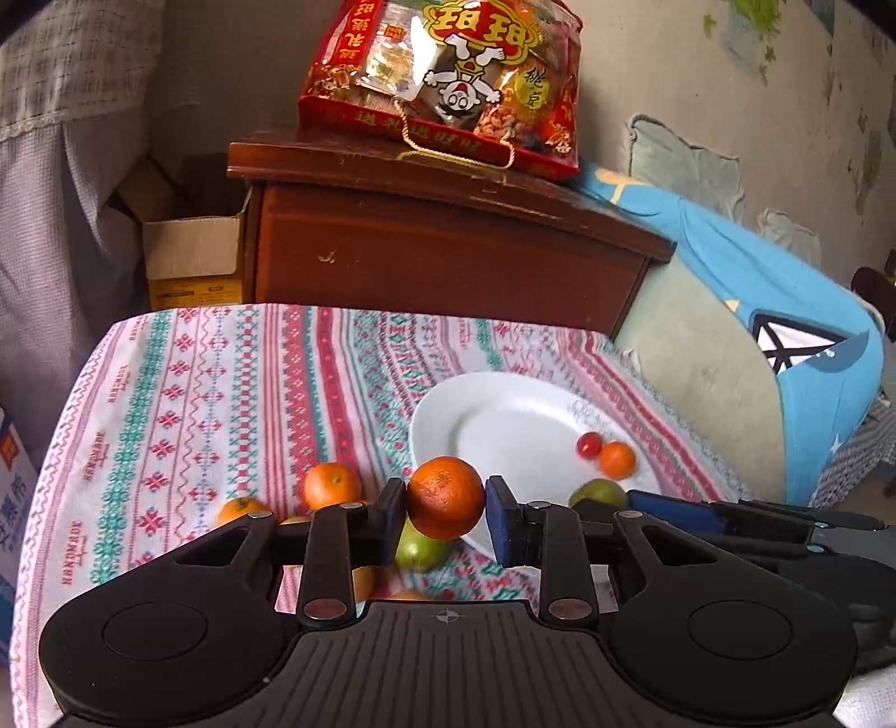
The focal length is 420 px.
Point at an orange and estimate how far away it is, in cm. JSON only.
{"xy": [446, 494], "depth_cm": 14.6}
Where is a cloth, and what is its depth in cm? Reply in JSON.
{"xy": [188, 410], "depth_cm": 25.7}
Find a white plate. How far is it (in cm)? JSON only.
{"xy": [518, 428], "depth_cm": 33.5}
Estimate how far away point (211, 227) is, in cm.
39.8
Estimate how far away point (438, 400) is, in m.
0.320
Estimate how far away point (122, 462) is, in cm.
20.2
